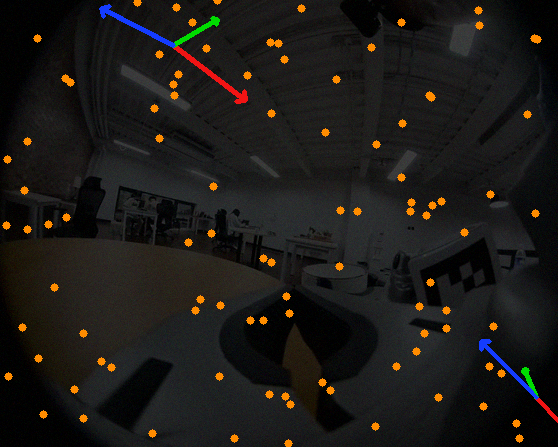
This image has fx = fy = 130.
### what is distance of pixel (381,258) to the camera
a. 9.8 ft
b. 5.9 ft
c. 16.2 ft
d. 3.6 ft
a.

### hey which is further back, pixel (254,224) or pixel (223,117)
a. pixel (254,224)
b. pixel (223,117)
a.

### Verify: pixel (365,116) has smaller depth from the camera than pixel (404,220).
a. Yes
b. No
a.

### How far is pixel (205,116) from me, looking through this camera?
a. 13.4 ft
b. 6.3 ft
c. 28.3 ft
b.

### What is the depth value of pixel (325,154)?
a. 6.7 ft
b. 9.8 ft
b.

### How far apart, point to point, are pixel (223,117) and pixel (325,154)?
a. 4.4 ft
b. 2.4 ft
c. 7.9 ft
c.

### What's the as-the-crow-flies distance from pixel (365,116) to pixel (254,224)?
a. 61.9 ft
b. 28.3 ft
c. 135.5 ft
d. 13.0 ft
d.

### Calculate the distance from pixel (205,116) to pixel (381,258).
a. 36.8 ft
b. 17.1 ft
b.

